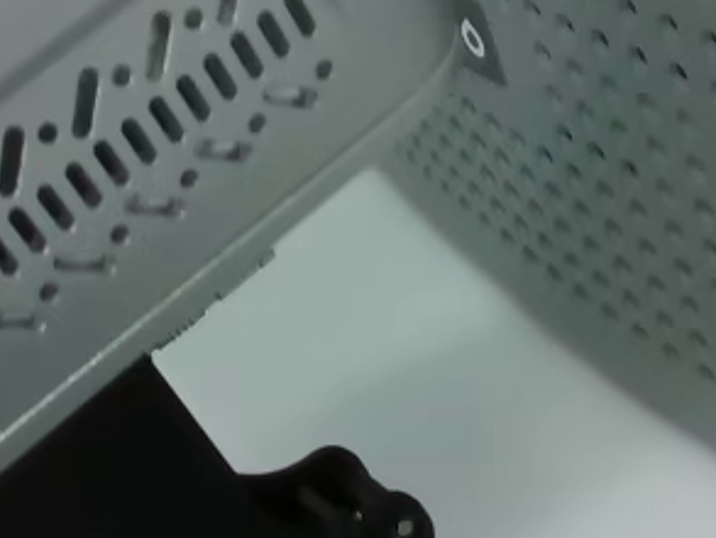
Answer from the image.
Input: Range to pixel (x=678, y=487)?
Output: Estimated at 34 cm.
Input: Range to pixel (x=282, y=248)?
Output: Estimated at 45 cm.
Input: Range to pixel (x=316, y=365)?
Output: Estimated at 41 cm.
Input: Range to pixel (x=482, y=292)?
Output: Estimated at 41 cm.
